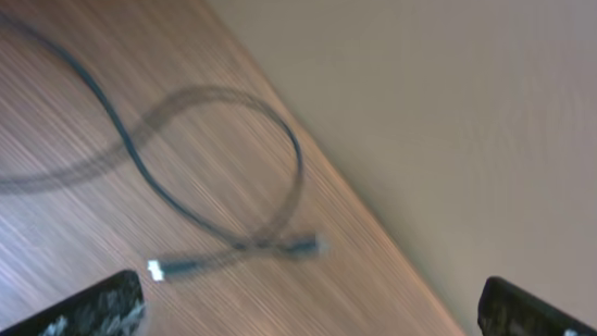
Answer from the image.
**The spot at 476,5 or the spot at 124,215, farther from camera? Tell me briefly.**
The spot at 124,215, I'd say.

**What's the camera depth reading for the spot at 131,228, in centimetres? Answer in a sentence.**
The spot at 131,228 sits about 24.9 cm away.

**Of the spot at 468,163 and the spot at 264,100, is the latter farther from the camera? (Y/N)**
Y

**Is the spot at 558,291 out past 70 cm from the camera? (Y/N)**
N

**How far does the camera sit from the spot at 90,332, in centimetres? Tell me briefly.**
Roughly 7.6 cm.

